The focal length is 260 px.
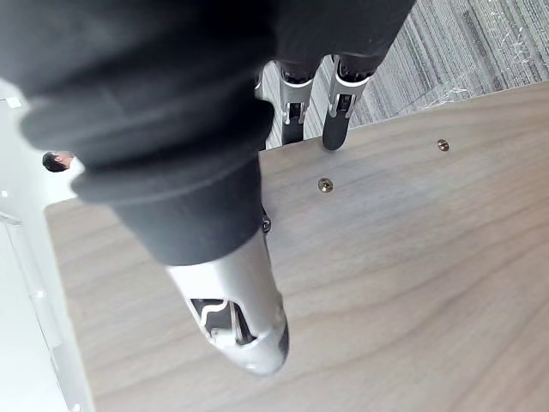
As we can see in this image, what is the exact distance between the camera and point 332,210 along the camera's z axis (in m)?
0.168

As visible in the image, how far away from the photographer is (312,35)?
0.229 feet

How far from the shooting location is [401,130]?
0.194 m

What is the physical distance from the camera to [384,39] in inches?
3.51

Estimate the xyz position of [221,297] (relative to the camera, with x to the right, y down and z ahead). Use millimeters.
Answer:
(-11, 20, 65)

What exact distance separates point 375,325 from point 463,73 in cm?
76.7

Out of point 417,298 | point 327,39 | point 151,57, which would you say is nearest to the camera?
point 151,57

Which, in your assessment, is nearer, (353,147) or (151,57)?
(151,57)

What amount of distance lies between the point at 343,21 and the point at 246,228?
6.8 centimetres

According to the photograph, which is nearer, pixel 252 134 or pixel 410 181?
pixel 252 134

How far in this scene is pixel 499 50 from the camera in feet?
1.828

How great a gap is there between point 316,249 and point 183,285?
0.351 ft

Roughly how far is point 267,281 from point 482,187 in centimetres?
21.1

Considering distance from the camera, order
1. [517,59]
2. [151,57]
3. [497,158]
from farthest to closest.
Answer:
1. [517,59]
2. [497,158]
3. [151,57]

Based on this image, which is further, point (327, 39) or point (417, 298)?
point (417, 298)

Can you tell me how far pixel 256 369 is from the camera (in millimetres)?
98

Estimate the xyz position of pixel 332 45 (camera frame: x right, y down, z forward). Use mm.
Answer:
(20, -52, 78)

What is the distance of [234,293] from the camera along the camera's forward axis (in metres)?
0.068

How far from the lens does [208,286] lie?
0.064 meters

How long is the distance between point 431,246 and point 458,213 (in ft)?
0.135

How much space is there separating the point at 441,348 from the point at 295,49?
184 millimetres

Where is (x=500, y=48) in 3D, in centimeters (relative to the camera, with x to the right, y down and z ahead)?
(51.2, -36.7, 55.5)

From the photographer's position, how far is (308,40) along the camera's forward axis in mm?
70
